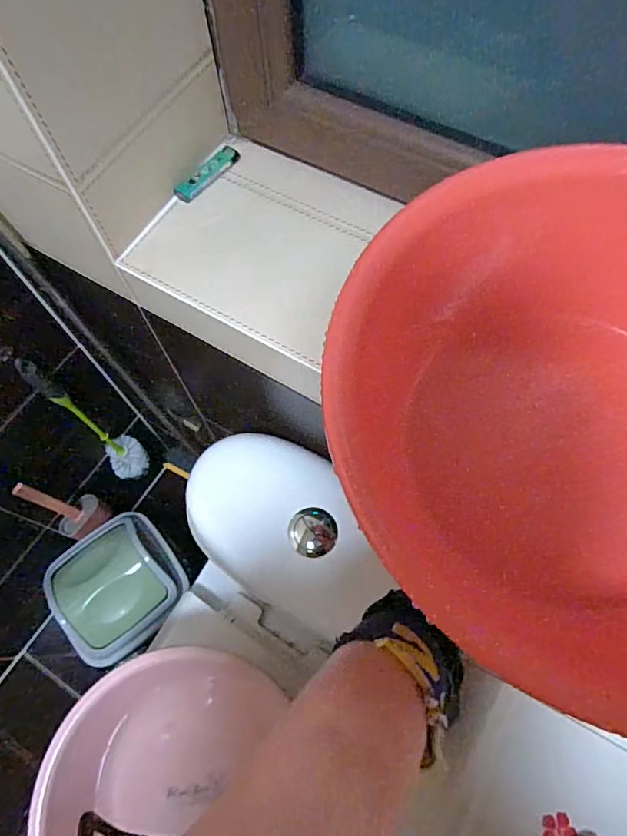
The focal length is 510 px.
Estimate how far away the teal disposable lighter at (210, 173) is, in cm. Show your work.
Edge pixels: (177, 198), (235, 149)
Real span parallel to the image plane ≈ 7.8 cm
Span in pixels = sqrt((235 - 177)^2 + (198 - 149)^2) = 76 px
Depth = focal length * real span / span in pixels = 510 * 7.8 / 76 = 52.3 cm
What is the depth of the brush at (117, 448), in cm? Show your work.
Edge pixels: (22, 357), (138, 479)
Real span parallel to the image plane ≈ 31.6 cm
Span in pixels = sqrt((138 - 22)^2 + (479 - 357)^2) = 168 px
Depth = focal length * real span / span in pixels = 510 * 31.6 / 168 = 95.9 cm
